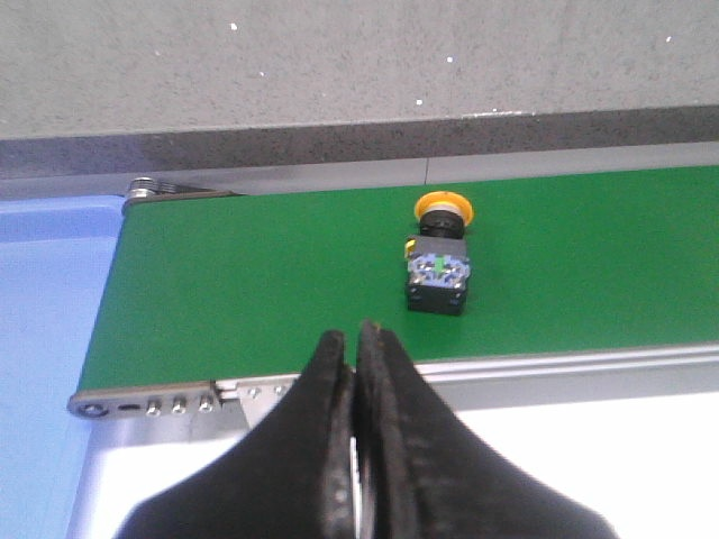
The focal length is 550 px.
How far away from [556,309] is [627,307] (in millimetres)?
43

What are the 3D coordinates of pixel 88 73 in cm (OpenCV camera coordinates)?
(-23.1, -14.5, 47.1)

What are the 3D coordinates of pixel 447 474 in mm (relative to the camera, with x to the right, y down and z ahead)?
(11, 28, 67)

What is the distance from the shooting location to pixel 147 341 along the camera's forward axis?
0.33m

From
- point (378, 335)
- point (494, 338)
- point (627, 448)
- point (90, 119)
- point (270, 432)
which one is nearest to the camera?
point (270, 432)

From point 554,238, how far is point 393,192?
116mm

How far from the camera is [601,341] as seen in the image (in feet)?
1.06

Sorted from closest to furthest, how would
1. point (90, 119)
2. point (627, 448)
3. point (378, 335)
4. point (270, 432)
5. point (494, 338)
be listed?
point (270, 432) < point (378, 335) < point (494, 338) < point (627, 448) < point (90, 119)

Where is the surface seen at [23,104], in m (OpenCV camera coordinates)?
(-0.267, -0.111, 0.440)

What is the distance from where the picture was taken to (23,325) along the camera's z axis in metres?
0.41

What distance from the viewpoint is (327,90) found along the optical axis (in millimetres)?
453

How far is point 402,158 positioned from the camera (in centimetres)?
45.4

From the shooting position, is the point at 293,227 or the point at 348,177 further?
the point at 348,177

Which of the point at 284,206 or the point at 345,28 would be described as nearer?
the point at 284,206

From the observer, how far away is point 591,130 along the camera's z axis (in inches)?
17.66

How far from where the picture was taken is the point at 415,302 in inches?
13.01

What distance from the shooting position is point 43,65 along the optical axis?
479 mm

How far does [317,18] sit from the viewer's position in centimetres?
53.6

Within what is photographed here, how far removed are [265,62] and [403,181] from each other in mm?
161

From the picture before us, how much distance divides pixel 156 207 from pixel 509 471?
0.37 meters

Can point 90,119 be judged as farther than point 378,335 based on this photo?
Yes

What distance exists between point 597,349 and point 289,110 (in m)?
0.28

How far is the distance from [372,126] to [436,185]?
71 mm
